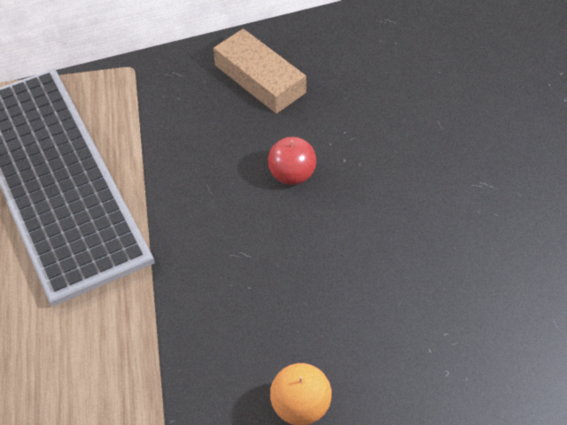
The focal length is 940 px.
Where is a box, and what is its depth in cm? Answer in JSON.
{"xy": [260, 70], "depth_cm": 126.4}
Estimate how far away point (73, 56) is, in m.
1.58
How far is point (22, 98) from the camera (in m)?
1.26
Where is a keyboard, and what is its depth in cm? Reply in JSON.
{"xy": [63, 192], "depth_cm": 117.1}
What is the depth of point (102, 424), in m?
1.00
